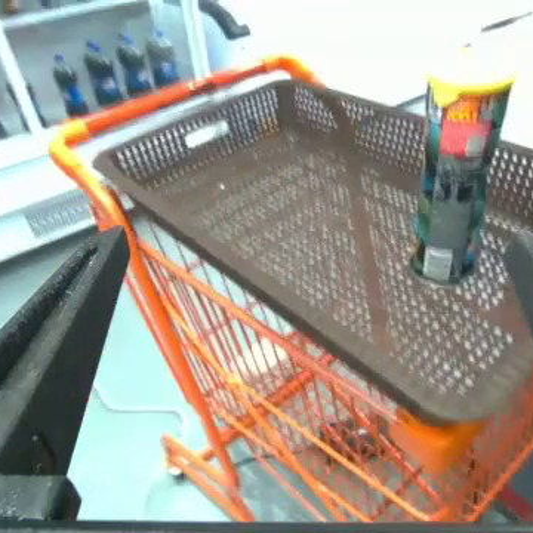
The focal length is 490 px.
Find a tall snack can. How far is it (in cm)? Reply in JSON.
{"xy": [467, 91], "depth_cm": 37.2}
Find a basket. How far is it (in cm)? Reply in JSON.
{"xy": [319, 335], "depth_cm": 36.1}
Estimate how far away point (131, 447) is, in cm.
121.7
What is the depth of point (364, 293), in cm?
50.7
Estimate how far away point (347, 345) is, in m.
0.351
